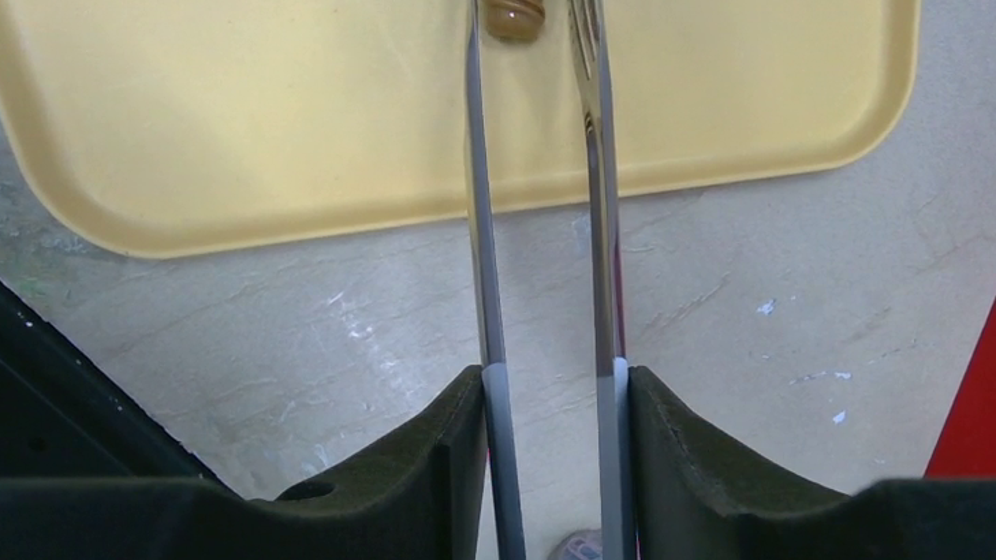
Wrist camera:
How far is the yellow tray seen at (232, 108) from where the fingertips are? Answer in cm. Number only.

14.6

